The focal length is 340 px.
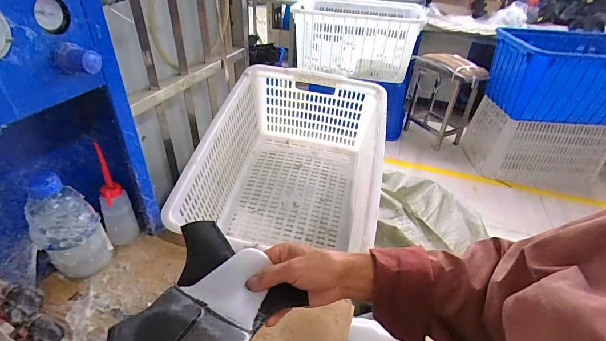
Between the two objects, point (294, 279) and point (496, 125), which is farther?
point (496, 125)

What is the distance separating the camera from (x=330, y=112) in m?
1.019

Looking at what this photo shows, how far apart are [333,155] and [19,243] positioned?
2.643 feet

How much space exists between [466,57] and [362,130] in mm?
1683

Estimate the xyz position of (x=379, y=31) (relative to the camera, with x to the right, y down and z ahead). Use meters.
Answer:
(0.444, -0.803, 1.953)

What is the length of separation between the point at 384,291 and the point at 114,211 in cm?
46.1

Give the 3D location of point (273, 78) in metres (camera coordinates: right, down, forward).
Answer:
(-0.086, -0.264, 0.974)

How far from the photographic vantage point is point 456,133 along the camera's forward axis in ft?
6.830

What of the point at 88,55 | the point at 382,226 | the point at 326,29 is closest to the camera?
the point at 88,55

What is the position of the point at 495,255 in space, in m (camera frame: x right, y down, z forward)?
(0.233, 0.103, 0.409)

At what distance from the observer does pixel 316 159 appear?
3.419ft

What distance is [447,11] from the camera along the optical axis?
7.947ft

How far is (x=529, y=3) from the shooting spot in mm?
2154

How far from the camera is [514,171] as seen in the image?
1.930 m

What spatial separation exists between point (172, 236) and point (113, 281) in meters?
0.116

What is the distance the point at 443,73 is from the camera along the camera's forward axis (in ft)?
7.208

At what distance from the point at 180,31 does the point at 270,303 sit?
63.5 centimetres

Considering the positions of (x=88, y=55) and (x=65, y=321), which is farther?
(x=65, y=321)

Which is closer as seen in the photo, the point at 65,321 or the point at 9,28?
the point at 9,28

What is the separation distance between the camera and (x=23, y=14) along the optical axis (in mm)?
360

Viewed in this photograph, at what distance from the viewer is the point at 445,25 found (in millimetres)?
2291

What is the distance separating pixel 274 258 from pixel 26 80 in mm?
343

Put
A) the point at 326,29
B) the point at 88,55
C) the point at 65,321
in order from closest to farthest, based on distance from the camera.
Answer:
the point at 88,55 → the point at 65,321 → the point at 326,29
